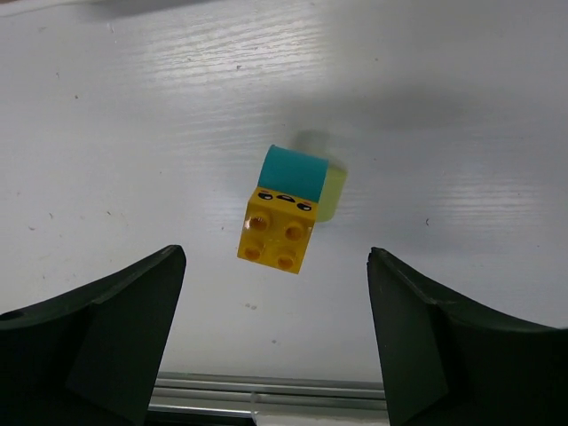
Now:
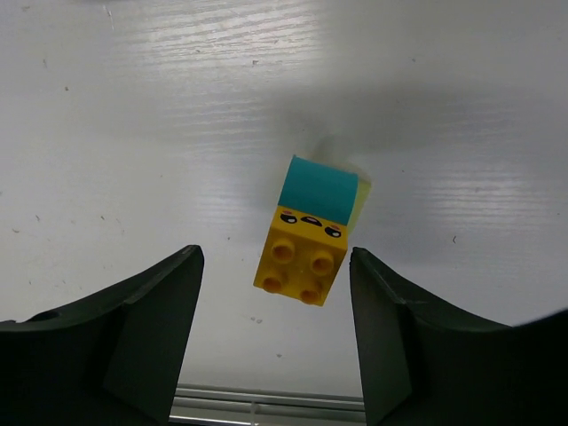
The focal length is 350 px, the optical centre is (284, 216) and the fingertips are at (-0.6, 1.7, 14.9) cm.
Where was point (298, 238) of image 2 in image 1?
[272, 211]
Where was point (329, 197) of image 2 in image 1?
[302, 178]
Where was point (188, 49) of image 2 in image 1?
[181, 58]
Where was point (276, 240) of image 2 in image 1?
[253, 213]
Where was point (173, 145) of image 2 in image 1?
[169, 144]
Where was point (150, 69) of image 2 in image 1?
[148, 77]
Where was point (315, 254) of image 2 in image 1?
[287, 224]
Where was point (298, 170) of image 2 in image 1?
[275, 157]
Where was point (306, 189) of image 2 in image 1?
[281, 172]
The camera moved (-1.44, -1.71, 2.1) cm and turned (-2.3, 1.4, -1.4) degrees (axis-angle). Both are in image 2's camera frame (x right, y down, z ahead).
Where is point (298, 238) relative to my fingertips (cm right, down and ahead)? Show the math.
In image 1: (272, 211)
Lens distortion: small
Corrected for the turn = (272, 211) rotated by (2.3, -1.4, 1.4) degrees = (264, 197)
Disparity in y = 197 − 238 = -41 px
Pixels from centre = 197 − 216 = -19 px
Depth = (focal length × move down − pixels from centre × move ahead) ÷ disparity = (350 × (-1.71) − (-19) × 2.1) ÷ (-41) = (-598.5 − (-39.9)) ÷ (-41) = -558.6 ÷ (-41) = 13.6 cm
Right of the camera = (x − centre x) × depth ÷ focal length = (298 − 284) × 13.6 ÷ 350 = 0.5 cm
Down from the camera = (y − centre y) × depth ÷ focal length = (238 − 216) × 13.6 ÷ 350 = 0.9 cm
From the fingertips = (right, down, depth) − fingertips = (0.5, 0.9, 13.6) − (-0.6, 1.7, 14.9) = (1.1, -0.8, -1.3) cm
Would the fingertips close on that exact spot? maybe
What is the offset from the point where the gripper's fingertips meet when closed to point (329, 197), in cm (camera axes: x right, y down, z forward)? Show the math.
In image 1: (302, 178)
Lens distortion: small
Corrected for the turn = (302, 178) rotated by (2.3, -1.4, 1.4) degrees = (295, 164)
Disparity in x = 295 − 329 = -34 px
Pixels from centre = 295 − 284 = 11 px
Depth = (focal length × move right − pixels from centre × move ahead) ÷ disparity = (350 × (-1.44) − 11 × 2.1) ÷ (-34) = (-504 − 23.1) ÷ (-34) = -527.1 ÷ (-34) = 15.5 cm
Right of the camera = (x − centre x) × depth ÷ focal length = (329 − 284) × 15.5 ÷ 350 = 2.0 cm
Down from the camera = (y − centre y) × depth ÷ focal length = (197 − 216) × 15.5 ÷ 350 = -0.8 cm
From the fingertips = (right, down, depth) − fingertips = (2.0, -0.8, 15.5) − (-0.6, 1.7, 14.9) = (2.6, -2.5, 0.6) cm
Would the fingertips close on that exact spot? no
